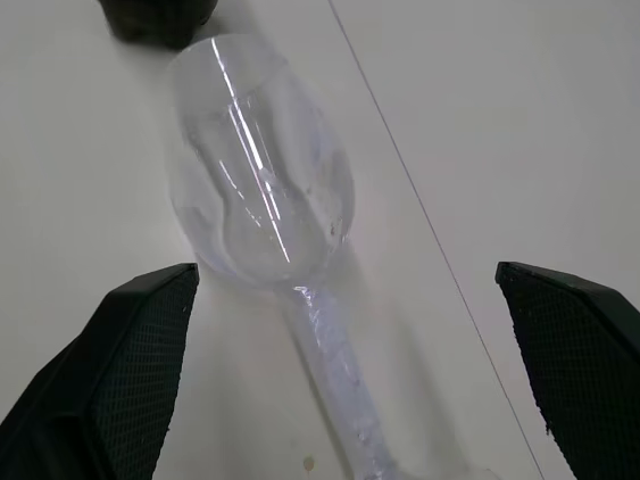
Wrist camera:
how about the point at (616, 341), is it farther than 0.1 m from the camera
no
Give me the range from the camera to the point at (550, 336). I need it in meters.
around 0.085 m
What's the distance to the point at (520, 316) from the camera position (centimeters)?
around 9.7 cm
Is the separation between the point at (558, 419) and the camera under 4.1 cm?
no
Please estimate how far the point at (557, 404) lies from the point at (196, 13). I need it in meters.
around 0.247 m
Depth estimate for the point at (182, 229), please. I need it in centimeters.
around 21.3 cm
